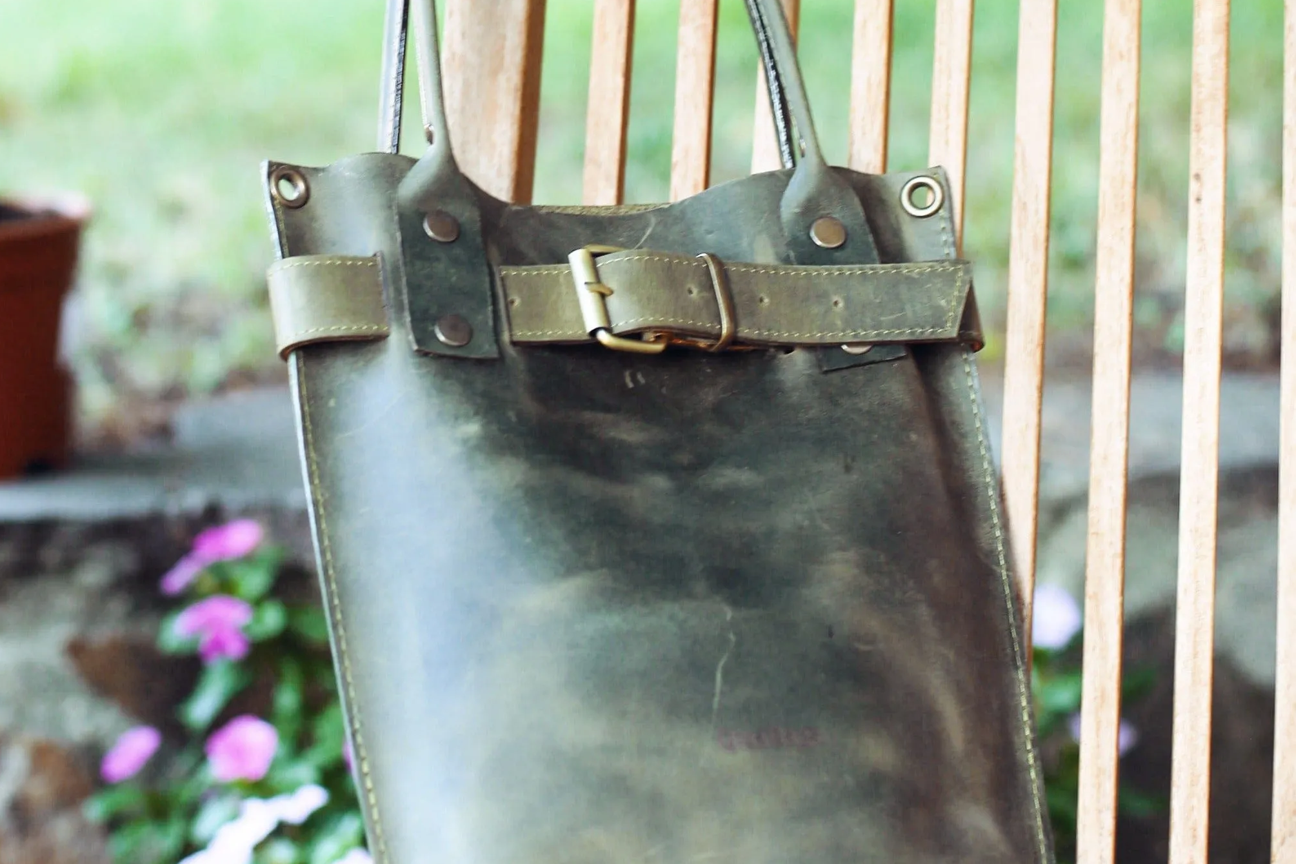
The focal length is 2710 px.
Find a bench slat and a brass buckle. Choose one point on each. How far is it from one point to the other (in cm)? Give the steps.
Bench slat: pixel (1111, 475), depth ~ 116.1 cm
Brass buckle: pixel (657, 341), depth ~ 108.3 cm
Difference in the image plane ~ 21.2 cm
Depth difference = 116.1 - 108.3 = 7.8 cm
Straight-line distance = sqrt(difference in the image plane**2 + depth difference**2) = sqrt(21.2**2 + 7.8**2) = 22.6 cm
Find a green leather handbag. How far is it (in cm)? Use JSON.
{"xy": [670, 581], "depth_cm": 105.4}
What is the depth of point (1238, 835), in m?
1.537
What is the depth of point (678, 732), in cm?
102.8
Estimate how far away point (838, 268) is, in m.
1.120
